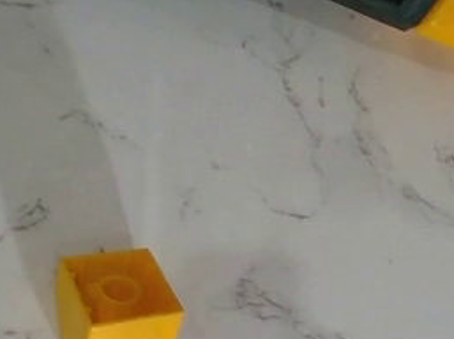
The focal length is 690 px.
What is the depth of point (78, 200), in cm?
23.5
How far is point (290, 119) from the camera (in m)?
0.281
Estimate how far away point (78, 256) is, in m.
0.225
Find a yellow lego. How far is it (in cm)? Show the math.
Pixel: (117, 315)
Opposite edges: (57, 327), (178, 302)
Size in the image = sqrt((178 - 57)^2 + (327 - 302)^2) = 124 px
Real size: about 4.1 cm
Depth = focal length * real size / size in the image = 690 * 4.1 / 124 = 22.8 cm
